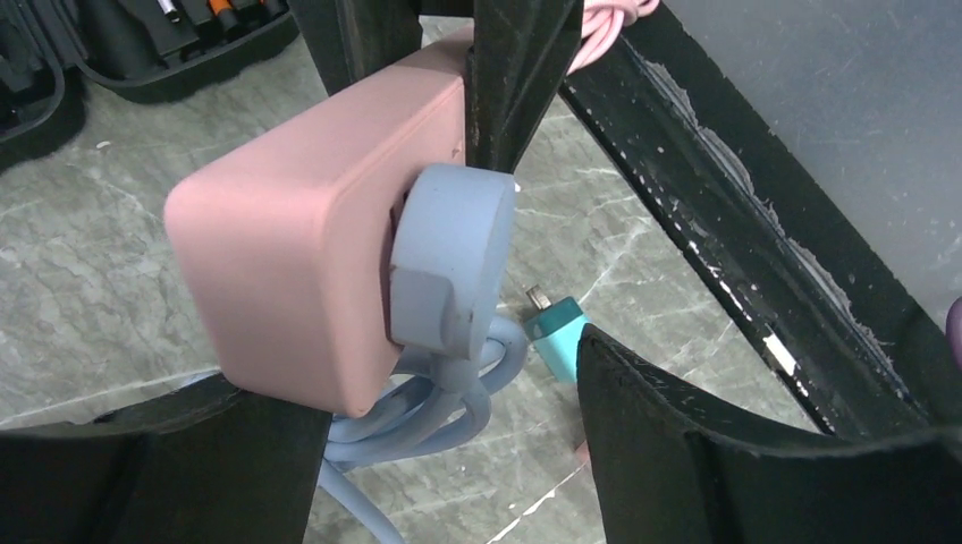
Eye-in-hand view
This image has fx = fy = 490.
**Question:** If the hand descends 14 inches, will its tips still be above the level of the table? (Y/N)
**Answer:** N

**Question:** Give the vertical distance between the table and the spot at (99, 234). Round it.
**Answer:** about 0 inches

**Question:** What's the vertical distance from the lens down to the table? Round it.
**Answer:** about 12 inches

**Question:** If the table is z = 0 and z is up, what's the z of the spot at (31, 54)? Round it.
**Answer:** about 1 inch

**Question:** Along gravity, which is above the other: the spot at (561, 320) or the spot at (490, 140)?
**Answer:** the spot at (490, 140)

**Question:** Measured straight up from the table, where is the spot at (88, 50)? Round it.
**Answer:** about 1 inch

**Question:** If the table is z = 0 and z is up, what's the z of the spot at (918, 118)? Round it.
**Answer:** about 0 inches

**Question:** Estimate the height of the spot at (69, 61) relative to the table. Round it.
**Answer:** about 1 inch

